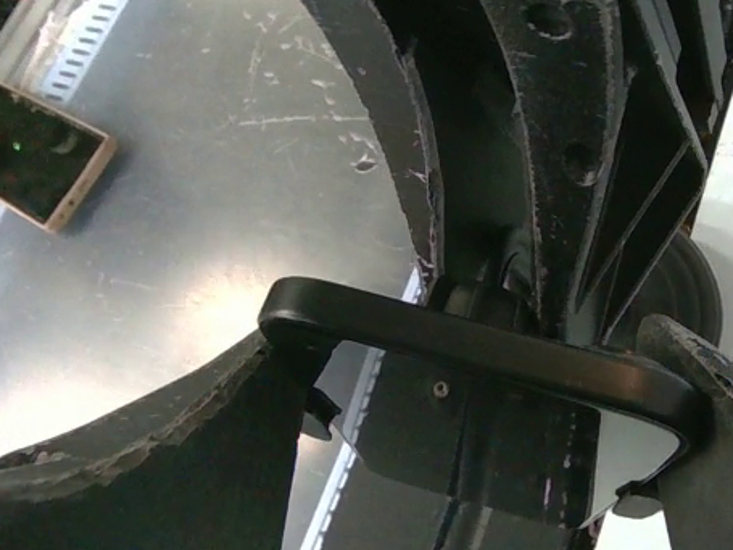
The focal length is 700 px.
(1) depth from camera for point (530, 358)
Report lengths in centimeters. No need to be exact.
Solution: 10
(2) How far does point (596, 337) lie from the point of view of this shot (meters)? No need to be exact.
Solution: 0.18
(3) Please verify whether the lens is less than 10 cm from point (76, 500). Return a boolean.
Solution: true
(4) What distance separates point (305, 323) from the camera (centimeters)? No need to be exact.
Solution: 11
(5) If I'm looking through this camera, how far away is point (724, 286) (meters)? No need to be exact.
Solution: 0.33
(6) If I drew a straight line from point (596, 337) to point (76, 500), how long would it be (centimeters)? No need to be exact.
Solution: 14
